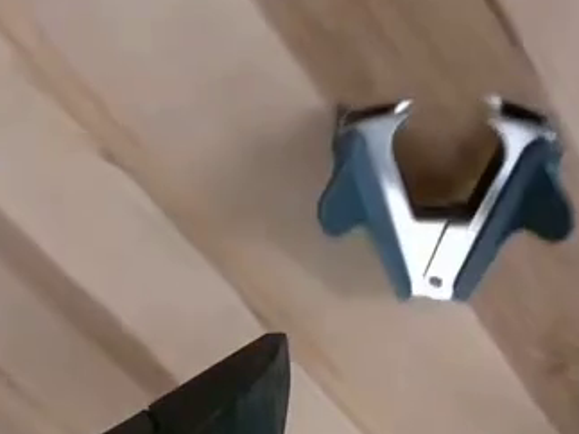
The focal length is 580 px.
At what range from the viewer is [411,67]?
0.452 feet

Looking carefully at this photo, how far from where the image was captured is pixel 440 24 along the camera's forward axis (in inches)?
5.22

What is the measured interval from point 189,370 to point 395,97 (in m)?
0.109

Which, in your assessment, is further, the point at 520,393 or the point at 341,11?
the point at 520,393

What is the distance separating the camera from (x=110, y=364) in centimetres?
19.4

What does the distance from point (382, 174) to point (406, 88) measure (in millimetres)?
22

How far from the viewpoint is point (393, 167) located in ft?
0.454

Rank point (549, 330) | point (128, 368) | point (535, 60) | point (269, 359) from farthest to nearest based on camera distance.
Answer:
point (128, 368) > point (549, 330) > point (535, 60) > point (269, 359)

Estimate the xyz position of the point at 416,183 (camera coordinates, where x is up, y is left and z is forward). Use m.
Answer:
(0.009, -0.034, 0.151)

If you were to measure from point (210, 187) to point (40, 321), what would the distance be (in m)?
0.074

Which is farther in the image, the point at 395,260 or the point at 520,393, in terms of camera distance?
the point at 520,393

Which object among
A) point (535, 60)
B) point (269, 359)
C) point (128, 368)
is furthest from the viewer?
point (128, 368)

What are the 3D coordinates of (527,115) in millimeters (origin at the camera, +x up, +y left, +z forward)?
(25, -59, 137)

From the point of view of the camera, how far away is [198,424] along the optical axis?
71 mm

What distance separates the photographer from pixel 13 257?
7.15 inches

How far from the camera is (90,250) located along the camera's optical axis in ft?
0.578

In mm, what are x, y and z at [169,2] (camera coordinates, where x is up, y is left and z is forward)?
(49, 26, 143)

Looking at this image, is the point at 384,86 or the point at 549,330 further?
the point at 549,330

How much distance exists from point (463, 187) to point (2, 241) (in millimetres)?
130

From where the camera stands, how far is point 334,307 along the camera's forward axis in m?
0.171

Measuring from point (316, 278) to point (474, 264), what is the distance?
0.152ft

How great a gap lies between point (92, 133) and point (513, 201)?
0.354 ft

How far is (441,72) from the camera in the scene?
0.450 ft
